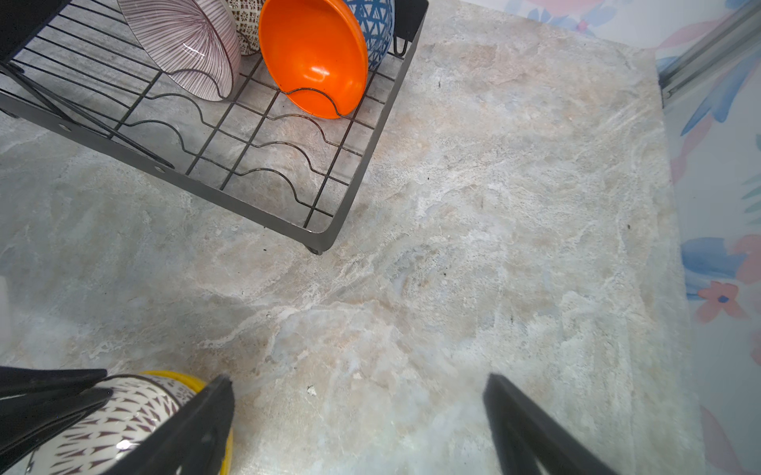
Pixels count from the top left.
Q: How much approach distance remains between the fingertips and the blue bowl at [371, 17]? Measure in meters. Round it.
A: I'd say 0.25 m.
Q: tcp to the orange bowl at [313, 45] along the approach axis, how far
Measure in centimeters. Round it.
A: About 26 cm, forward only.
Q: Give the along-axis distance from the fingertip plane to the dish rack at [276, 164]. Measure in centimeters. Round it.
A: Roughly 24 cm ahead of the tips.
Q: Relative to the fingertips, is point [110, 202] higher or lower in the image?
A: Point [110, 202] is higher in the image.
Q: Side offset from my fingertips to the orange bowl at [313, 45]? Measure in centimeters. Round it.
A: Best guess: 4 cm to the left.
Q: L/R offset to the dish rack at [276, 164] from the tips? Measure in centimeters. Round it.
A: I'd say 9 cm to the left.
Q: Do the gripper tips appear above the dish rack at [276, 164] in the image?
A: No.
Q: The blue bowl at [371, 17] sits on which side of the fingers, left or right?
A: From what I can see, right.
